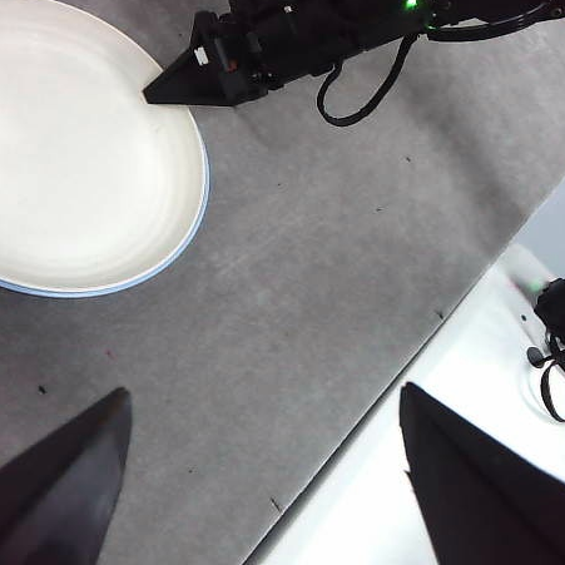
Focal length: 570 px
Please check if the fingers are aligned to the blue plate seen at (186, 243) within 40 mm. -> No
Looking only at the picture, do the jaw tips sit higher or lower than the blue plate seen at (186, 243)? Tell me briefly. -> In the picture, the jaw tips appear lower than the blue plate seen at (186, 243).
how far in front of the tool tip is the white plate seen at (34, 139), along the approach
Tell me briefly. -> Estimated 289 mm.
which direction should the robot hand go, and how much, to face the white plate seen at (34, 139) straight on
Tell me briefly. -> About 160 mm to the left and 15 mm up.
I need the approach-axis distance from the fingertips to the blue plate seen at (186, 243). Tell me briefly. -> Still 263 mm.
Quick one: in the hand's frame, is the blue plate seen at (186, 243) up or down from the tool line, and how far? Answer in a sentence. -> For the arm to point straight at the blue plate seen at (186, 243), its up/down shift in the gripper's own frame is 51 mm down.
